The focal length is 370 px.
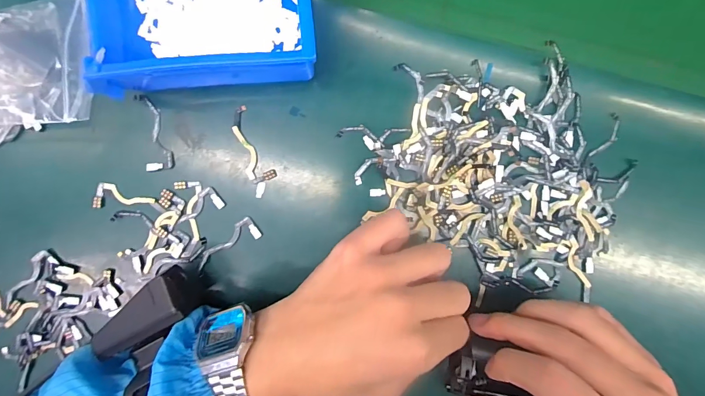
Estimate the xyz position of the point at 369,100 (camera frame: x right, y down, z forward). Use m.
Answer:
(0.011, -0.067, 0.255)

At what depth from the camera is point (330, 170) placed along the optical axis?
10.26 inches

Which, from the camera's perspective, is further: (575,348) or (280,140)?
(280,140)

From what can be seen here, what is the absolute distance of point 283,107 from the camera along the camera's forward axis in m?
0.256

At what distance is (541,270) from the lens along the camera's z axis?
260mm

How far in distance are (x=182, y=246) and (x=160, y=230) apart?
0.062 ft

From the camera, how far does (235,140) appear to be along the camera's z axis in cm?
25.6

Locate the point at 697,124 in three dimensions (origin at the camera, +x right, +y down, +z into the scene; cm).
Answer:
(24.1, -5.2, 25.9)

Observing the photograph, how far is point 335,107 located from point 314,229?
0.087 m

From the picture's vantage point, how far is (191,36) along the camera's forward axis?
25.2cm

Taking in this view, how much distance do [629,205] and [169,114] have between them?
0.329 m

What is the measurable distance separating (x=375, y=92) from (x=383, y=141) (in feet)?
0.112

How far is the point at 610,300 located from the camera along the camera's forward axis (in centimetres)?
25.8

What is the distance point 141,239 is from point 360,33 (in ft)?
0.691

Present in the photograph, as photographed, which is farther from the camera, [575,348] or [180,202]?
[180,202]

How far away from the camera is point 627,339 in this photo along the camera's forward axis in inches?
8.09

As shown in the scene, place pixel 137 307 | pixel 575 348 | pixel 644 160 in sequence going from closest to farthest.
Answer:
pixel 575 348 → pixel 137 307 → pixel 644 160

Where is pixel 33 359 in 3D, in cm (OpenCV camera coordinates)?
(-22.9, 11.6, 26.5)

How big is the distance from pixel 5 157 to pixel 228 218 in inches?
6.34

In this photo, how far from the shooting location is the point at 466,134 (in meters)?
0.250

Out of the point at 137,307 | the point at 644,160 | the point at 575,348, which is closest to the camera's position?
the point at 575,348

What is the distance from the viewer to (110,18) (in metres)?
0.227
